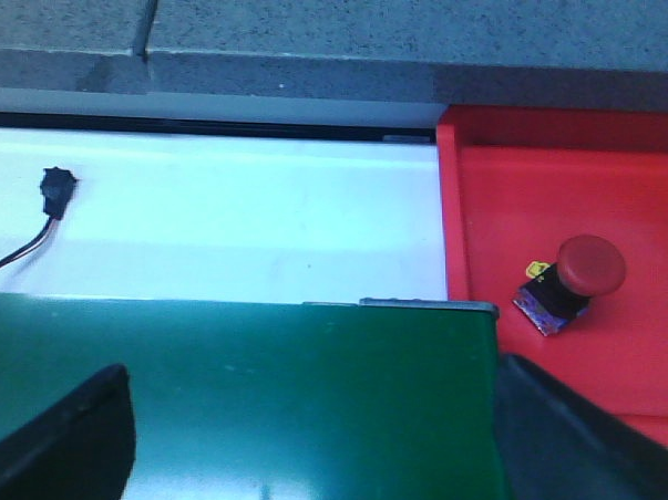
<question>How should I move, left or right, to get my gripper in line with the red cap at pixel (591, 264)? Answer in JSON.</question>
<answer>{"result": "right"}</answer>
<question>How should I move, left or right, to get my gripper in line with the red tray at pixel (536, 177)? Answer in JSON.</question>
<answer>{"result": "right"}</answer>
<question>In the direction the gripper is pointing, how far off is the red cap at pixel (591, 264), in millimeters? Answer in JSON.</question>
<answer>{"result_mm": 186}</answer>
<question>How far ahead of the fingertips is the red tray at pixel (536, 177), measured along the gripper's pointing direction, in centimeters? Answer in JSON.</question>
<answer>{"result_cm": 32.7}</answer>
